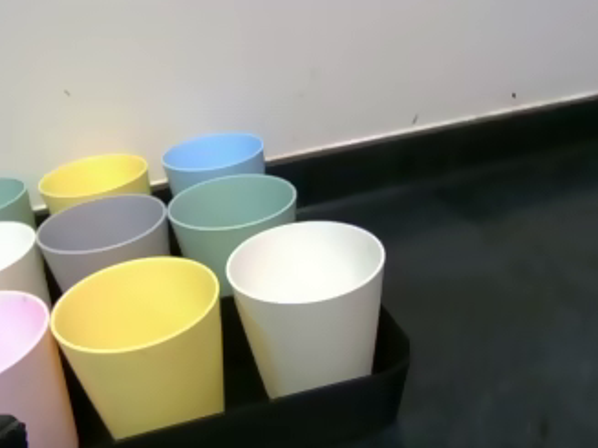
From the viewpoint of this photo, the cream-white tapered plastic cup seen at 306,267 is 31 centimeters away.
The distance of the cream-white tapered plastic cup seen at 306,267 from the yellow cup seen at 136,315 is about 9 centimeters.
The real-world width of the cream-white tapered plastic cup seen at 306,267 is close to 6 centimeters.
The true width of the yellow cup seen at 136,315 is 6 centimeters.
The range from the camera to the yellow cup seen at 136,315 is 29 centimeters.
